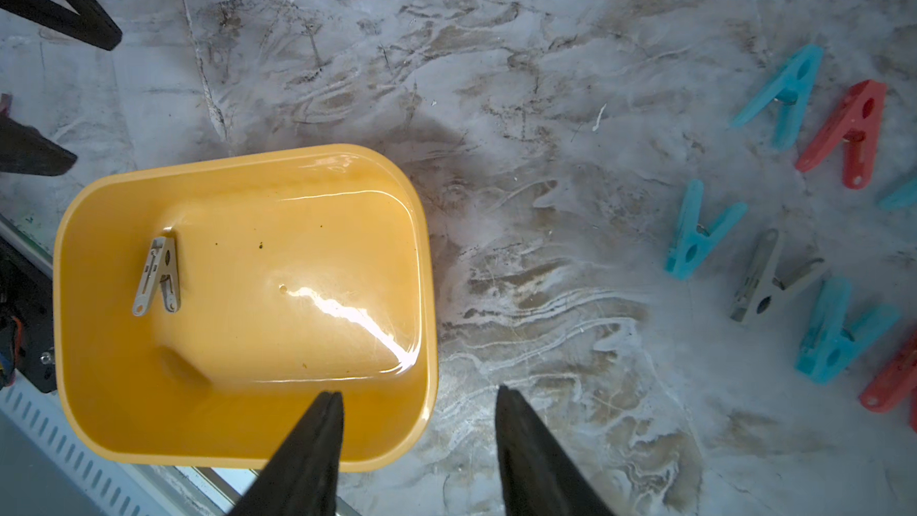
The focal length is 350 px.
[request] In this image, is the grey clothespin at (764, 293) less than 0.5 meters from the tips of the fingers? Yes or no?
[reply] Yes.
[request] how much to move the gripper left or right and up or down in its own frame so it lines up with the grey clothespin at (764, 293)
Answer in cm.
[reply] Right by 20 centimeters / down by 4 centimeters.
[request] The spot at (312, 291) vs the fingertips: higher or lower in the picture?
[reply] Higher.
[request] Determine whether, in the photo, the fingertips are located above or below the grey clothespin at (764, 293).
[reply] Below.
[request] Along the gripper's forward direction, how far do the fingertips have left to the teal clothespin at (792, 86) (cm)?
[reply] Approximately 15 centimeters.
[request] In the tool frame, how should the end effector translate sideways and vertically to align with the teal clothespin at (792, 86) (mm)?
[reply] Right by 211 millimeters / up by 58 millimeters.
